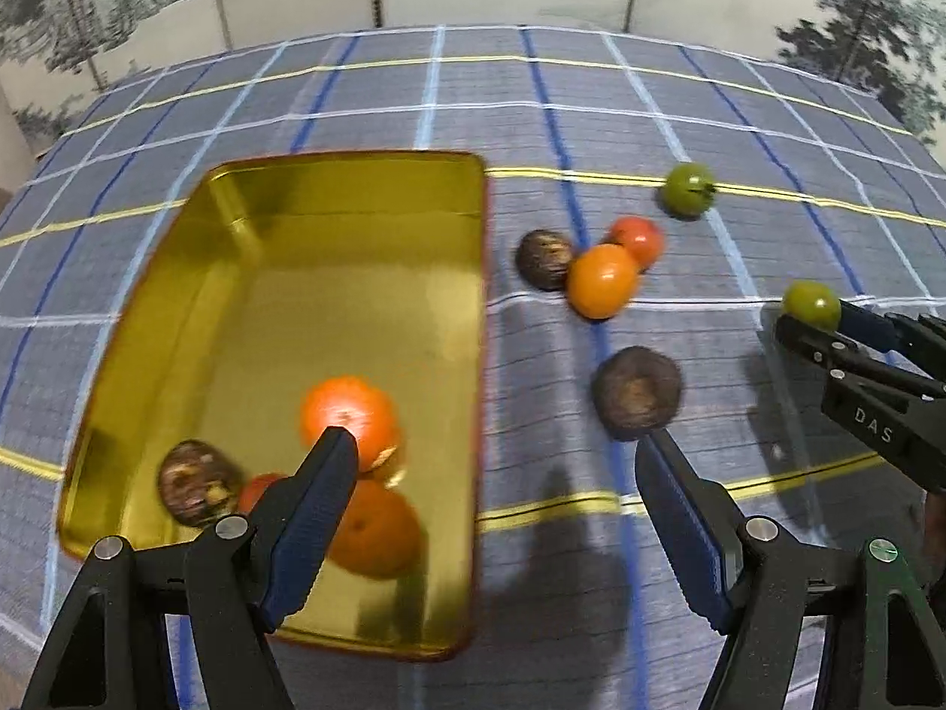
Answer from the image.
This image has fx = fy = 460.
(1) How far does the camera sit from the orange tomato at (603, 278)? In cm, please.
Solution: Close to 22.1 centimetres.
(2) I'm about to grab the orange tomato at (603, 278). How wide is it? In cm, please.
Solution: 4.1 centimetres
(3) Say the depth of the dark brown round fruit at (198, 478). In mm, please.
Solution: That's 156 millimetres.
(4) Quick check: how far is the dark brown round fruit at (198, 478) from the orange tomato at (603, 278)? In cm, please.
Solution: Close to 20.8 centimetres.
